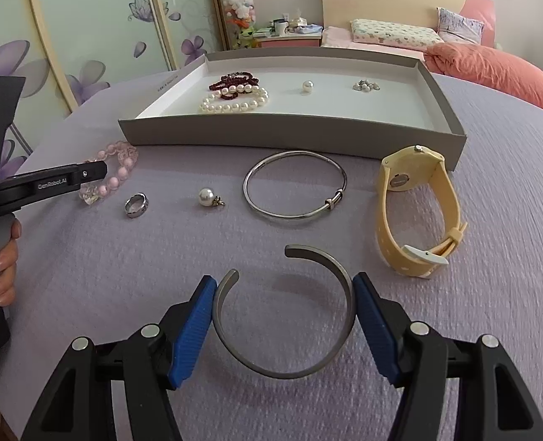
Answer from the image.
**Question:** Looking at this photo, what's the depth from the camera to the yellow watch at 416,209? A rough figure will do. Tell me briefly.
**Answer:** The depth is 15 cm.

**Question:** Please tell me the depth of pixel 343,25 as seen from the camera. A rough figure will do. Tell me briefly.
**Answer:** Close to 153 cm.

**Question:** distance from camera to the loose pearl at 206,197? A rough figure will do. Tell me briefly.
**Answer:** Its depth is about 17 cm.

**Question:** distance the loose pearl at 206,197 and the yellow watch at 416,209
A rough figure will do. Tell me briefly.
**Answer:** Close to 14 cm.

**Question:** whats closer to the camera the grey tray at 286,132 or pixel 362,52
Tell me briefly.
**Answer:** Should be the grey tray at 286,132.

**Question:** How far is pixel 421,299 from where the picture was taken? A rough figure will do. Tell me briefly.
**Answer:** Somewhere near 12 cm.

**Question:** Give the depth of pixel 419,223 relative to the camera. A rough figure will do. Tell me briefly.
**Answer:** Its depth is about 15 cm.

